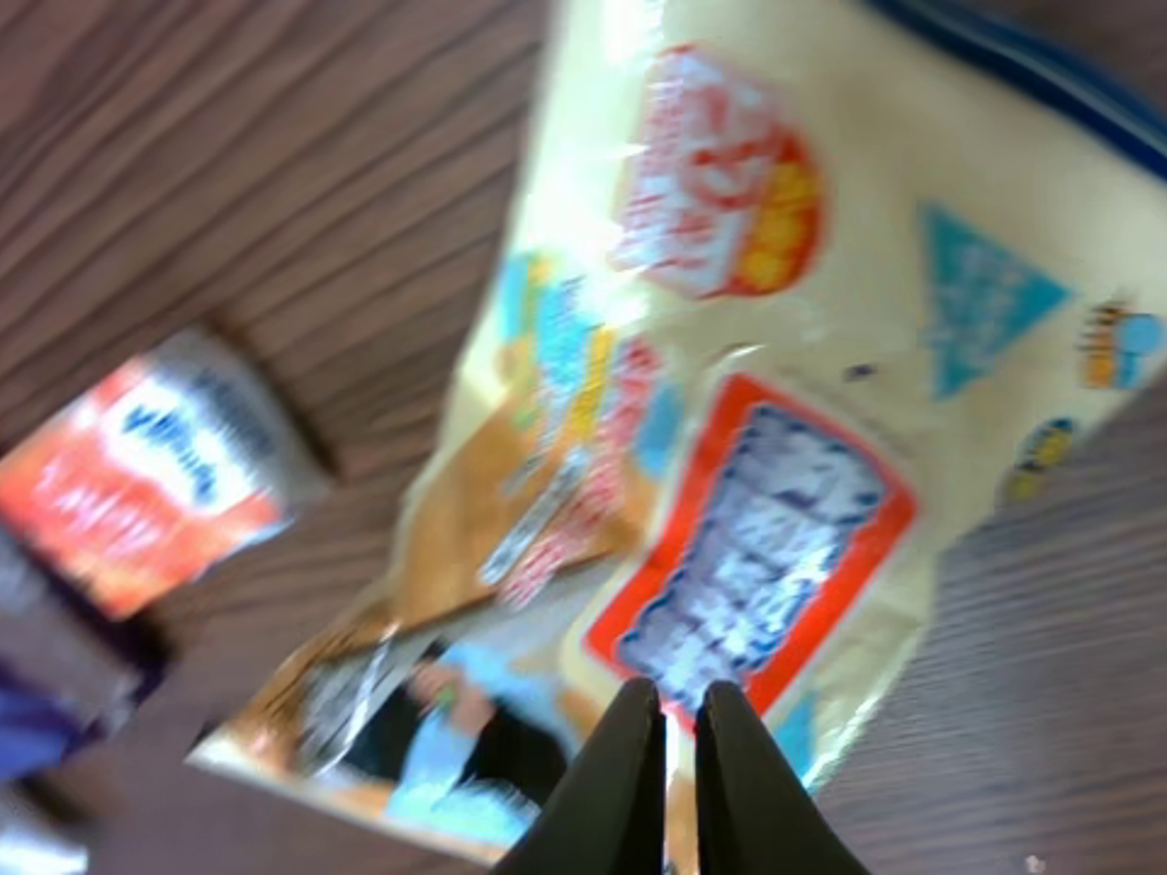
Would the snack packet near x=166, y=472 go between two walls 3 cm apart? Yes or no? no
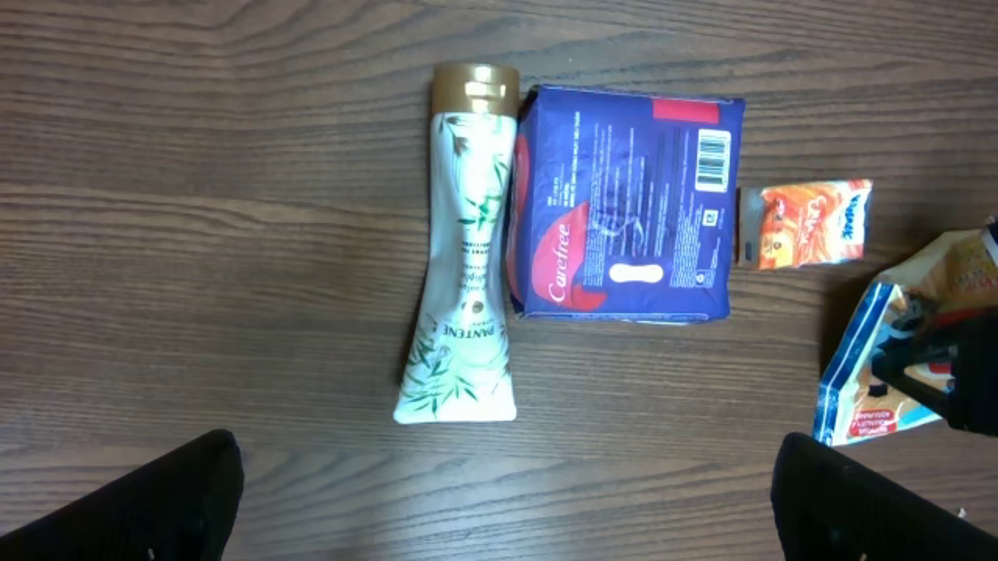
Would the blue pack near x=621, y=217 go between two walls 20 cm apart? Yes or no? yes
